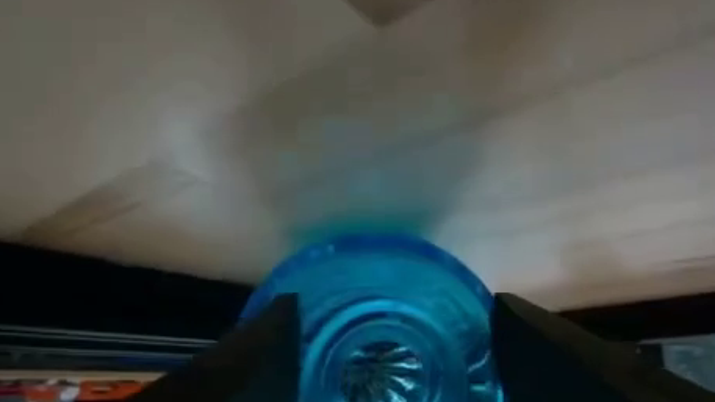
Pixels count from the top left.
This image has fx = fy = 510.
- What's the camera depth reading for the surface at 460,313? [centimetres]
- about 10.5 cm
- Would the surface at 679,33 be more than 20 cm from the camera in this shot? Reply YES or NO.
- NO
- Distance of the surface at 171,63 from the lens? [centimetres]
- about 6.8 cm
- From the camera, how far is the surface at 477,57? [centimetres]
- about 7.0 cm
